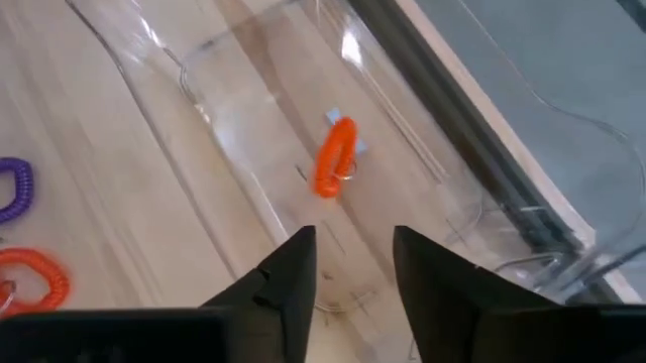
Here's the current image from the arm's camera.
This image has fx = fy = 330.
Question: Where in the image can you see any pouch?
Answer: I can't see the pouch here.

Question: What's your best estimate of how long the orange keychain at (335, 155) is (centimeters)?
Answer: Roughly 5.7 cm at its longest.

